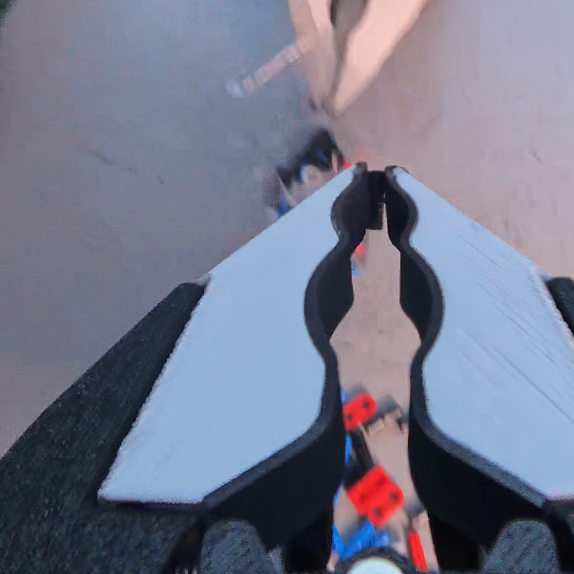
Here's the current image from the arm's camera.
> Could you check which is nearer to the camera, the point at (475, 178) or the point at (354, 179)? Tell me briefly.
The point at (354, 179), it seems.
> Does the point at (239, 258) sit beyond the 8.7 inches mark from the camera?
no
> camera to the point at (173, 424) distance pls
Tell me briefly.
Maybe 3.0 inches.
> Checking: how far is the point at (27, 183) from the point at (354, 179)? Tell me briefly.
Around 7.6 inches.
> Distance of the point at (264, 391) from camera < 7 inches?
yes
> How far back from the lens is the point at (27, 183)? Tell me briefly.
Estimated at 10.5 inches.
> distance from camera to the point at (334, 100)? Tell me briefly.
That's 8.1 inches.
